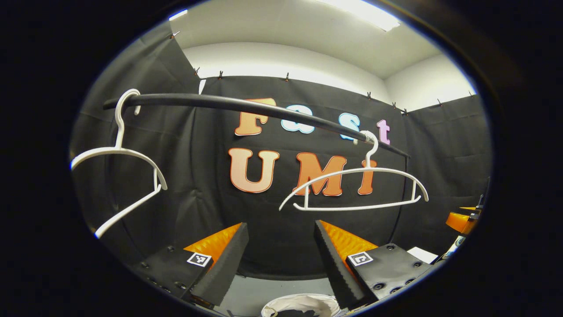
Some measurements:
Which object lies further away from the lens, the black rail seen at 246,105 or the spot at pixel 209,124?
It would be the spot at pixel 209,124.
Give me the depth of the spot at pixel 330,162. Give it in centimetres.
Depth: 97.0 centimetres.
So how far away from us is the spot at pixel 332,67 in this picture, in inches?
69.6 inches, roughly.
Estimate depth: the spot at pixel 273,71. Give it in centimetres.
111.3 centimetres or so.
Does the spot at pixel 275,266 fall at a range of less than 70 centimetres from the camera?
no
